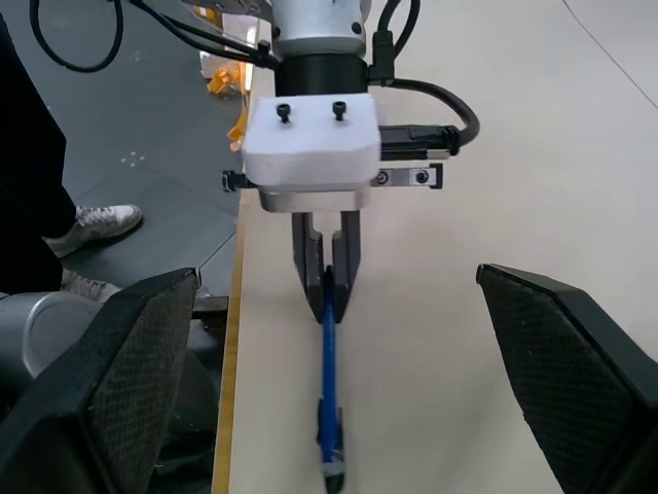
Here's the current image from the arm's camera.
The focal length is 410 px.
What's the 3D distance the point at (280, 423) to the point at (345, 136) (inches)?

Somewhere around 5.4 in.

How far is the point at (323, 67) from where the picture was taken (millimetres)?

The camera is 191 mm from the point at (323, 67).

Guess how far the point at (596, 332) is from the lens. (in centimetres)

Its depth is about 6.5 cm.

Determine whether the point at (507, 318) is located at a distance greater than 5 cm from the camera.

Yes.

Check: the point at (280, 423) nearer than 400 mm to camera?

Yes.

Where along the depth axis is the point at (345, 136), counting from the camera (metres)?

Around 0.139 m.

